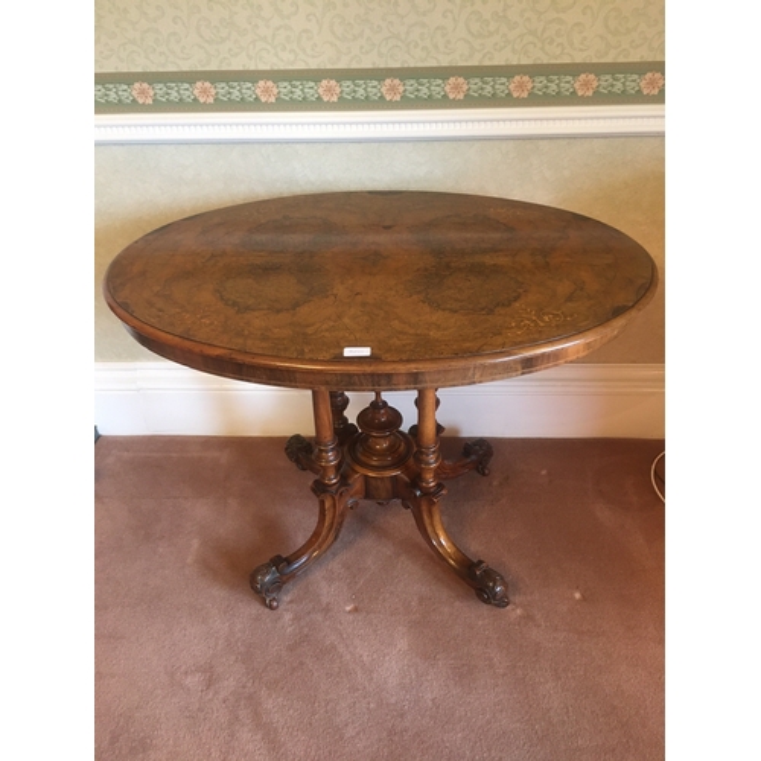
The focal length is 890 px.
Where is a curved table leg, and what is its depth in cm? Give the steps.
Location: (326, 498)
Opposite edges: (276, 608), (329, 393)
Size in the image = √((329 - 276)² + (608 - 393)²) = 221 px
True size ≈ 46.4 cm
Distance = focal length · true size / size in the image = 890 · 46.4 / 221 = 186.9 cm
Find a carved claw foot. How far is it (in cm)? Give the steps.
Location: (268, 582)
Opposite edges: (270, 609), (273, 557)
Size in the image = √((273 - 270)² + (609 - 557)²) = 52 px
True size ≈ 10.8 cm
Distance = focal length · true size / size in the image = 890 · 10.8 / 52 = 184.8 cm
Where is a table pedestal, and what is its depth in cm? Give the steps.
Location: (379, 480)
Opposite edges: (288, 455), (486, 474)
Size in the image = √((486 - 288)² + (474 - 455)²) = 199 px
True size ≈ 42.4 cm
Distance = focal length · true size / size in the image = 890 · 42.4 / 199 = 189.6 cm
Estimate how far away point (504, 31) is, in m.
1.85
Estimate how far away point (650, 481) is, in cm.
216.0
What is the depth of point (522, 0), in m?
1.83
